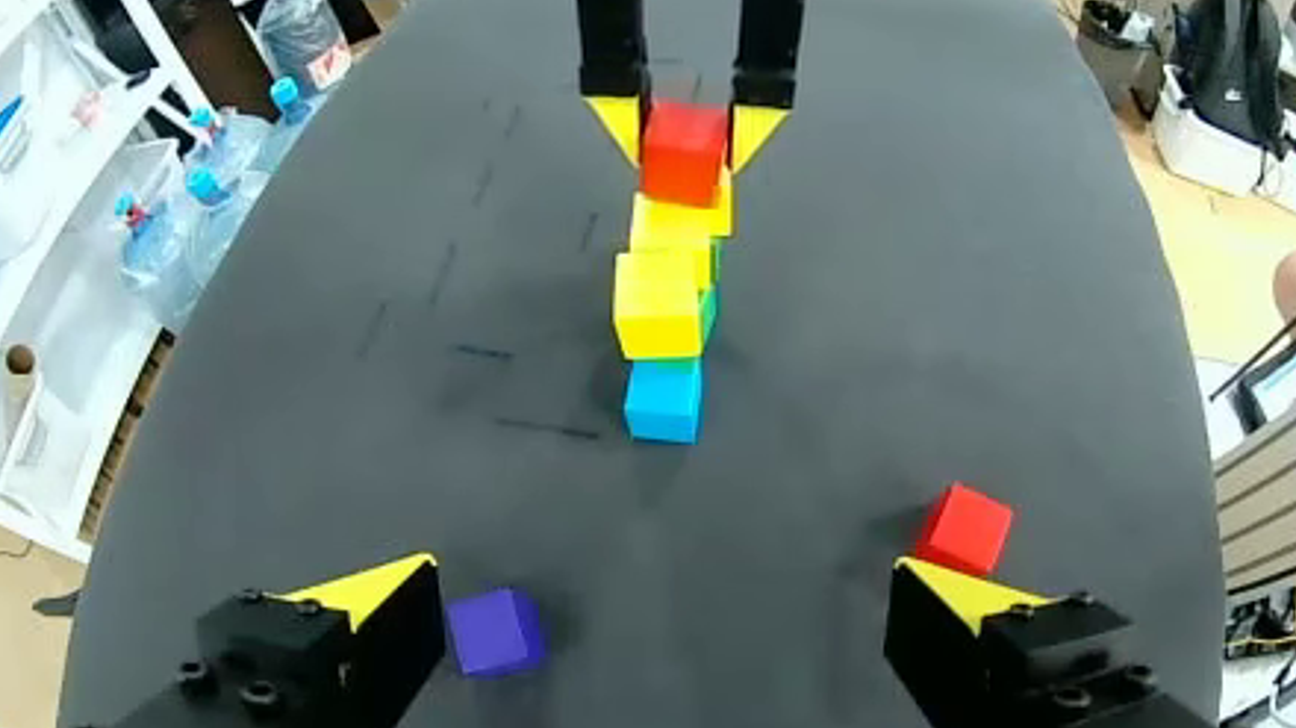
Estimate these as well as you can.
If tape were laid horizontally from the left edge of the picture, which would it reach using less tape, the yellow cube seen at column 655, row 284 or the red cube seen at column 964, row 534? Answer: The yellow cube.
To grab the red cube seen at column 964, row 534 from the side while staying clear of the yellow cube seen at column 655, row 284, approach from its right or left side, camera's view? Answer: Right.
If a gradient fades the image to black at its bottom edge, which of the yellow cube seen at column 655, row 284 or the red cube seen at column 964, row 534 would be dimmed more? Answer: The red cube.
